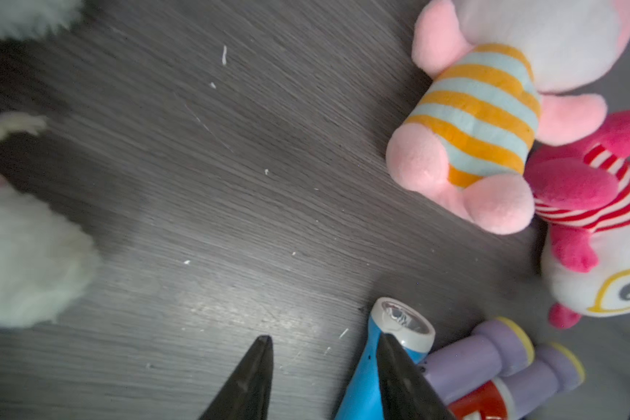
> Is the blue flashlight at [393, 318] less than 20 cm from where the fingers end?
yes
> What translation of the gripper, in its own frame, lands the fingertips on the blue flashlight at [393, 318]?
right 5.4 cm; down 6.2 cm; forward 6.7 cm
